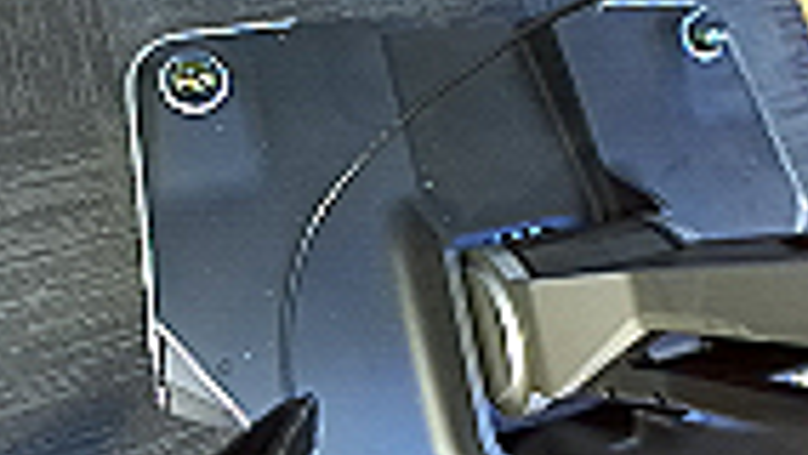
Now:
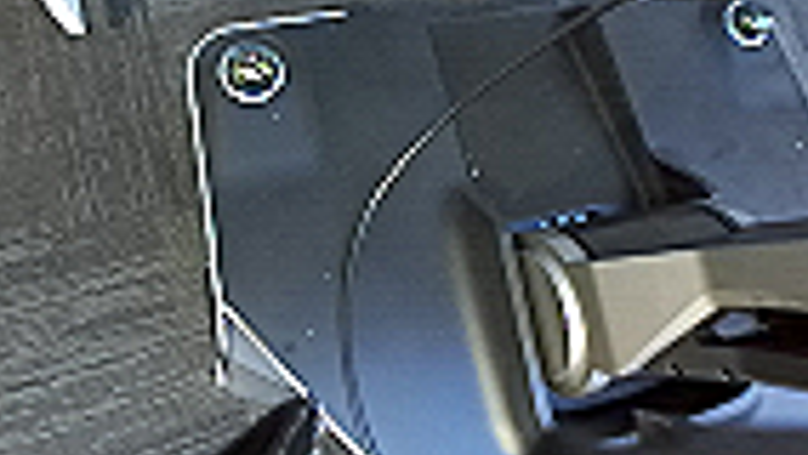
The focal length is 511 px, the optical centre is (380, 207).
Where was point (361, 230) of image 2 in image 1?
[304, 245]
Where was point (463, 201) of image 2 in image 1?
[411, 215]
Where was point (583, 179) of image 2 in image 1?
[536, 192]
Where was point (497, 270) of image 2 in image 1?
[441, 286]
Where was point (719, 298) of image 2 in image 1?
[649, 321]
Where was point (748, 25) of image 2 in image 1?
[702, 39]
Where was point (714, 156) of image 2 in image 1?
[668, 170]
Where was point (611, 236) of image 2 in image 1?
[555, 253]
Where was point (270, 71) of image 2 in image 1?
[213, 82]
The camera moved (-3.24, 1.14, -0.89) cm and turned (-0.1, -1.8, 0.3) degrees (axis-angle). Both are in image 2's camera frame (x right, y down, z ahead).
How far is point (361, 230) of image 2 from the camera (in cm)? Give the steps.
In image 1: (304, 245)
Lens distortion: small
Corrected for the turn = (304, 245) rotated by (0.1, 1.8, -0.3) degrees = (321, 244)
Shift in x = 321 - 361 = -40 px
Pixels from centre = 321 - 380 = -59 px
Depth = (focal length * move right - pixels from centre * move ahead) / shift = (511 * (-3.24) - (-59) * (-0.89)) / (-40) = (-1655.64 - 52.51) / (-40) = -1708.15 / (-40) = 42.7 cm
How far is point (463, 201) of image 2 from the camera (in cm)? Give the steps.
In image 1: (411, 215)
Lens distortion: small
Corrected for the turn = (411, 215) rotated by (0.1, 1.8, -0.3) degrees = (427, 214)
Shift in x = 427 - 463 = -36 px
Pixels from centre = 427 - 380 = 47 px
Depth = (focal length * move right - pixels from centre * move ahead) / shift = (511 * (-3.24) - 47 * (-0.89)) / (-36) = (-1655.64 - (-41.83)) / (-36) = -1613.81 / (-36) = 44.8 cm
